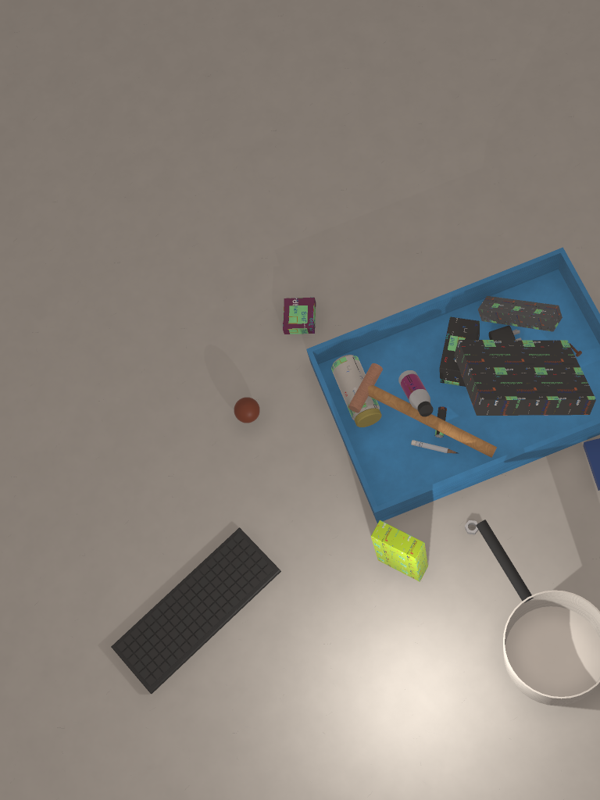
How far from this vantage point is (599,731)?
2145mm

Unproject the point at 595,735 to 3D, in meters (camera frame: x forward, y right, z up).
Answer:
(2.143, 0.558, -0.633)

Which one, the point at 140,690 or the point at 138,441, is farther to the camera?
the point at 138,441

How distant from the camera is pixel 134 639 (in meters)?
2.326

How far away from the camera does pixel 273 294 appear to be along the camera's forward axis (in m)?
2.609

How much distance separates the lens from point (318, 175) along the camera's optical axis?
2.718 metres

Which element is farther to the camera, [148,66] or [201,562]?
[148,66]

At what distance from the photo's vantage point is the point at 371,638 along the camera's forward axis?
7.457 ft

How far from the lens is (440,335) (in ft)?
8.223

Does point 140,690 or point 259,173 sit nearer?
point 140,690

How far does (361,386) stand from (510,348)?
320mm

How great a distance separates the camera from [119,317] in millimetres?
2643

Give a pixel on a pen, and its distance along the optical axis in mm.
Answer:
(432, 447), 2397 mm

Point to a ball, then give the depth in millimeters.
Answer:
(247, 409), 2446 millimeters

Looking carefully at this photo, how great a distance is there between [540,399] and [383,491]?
37.8 centimetres

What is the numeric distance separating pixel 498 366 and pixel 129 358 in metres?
0.843

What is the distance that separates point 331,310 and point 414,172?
0.405 m

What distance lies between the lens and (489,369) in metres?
2.312

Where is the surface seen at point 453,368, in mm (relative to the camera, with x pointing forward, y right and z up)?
(2388, 323, 66)
